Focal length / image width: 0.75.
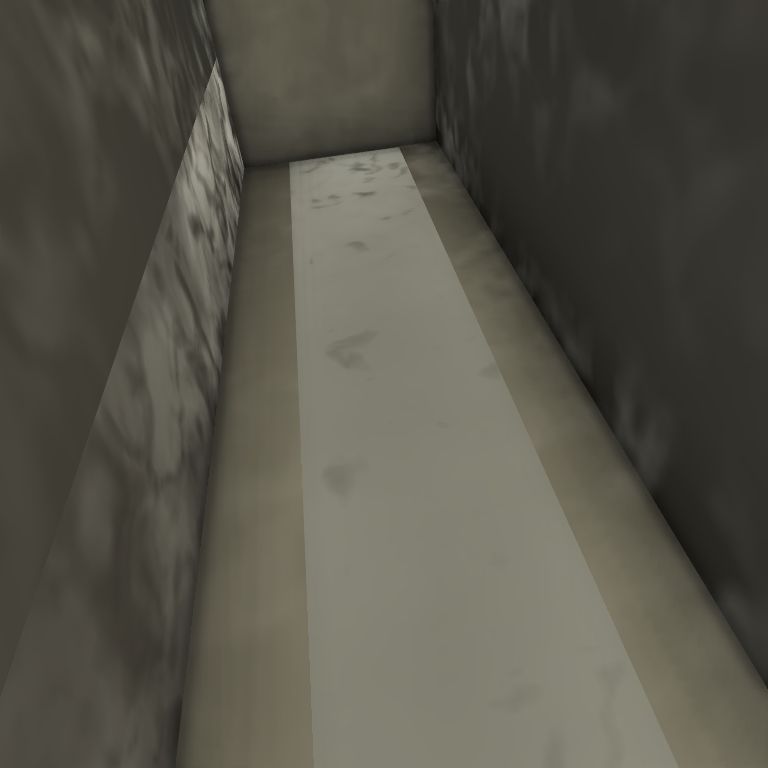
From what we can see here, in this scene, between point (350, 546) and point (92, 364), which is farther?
point (350, 546)

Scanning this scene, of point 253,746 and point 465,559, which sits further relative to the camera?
point 465,559

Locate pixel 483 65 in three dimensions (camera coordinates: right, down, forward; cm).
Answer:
(5.5, -17.6, 32.4)

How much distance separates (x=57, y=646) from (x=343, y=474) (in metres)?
0.125

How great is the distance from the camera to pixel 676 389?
0.180 metres

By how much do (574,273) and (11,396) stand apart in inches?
8.12

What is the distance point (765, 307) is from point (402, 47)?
389mm

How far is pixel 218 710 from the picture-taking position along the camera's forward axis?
0.166 meters

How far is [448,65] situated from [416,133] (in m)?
0.079

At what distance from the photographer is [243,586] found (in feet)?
0.638

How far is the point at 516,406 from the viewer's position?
0.246m

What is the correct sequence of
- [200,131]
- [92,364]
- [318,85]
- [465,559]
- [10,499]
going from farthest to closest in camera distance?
[318,85]
[200,131]
[465,559]
[92,364]
[10,499]

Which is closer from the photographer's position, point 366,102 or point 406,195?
point 406,195

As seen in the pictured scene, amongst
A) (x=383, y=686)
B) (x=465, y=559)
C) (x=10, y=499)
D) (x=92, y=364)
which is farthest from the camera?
(x=465, y=559)

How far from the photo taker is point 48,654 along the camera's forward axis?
10.8cm

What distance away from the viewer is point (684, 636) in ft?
0.558

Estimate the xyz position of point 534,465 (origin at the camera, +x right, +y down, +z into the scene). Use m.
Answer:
(0.057, 0.031, 0.222)

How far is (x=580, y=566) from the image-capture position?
0.189 meters

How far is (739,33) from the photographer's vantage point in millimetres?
131

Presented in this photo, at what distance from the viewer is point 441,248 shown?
35.2cm

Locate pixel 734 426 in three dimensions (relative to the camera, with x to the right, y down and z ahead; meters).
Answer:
(0.092, 0.011, 0.154)

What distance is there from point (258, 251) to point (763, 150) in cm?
29.2

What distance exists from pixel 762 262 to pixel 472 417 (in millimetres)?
127
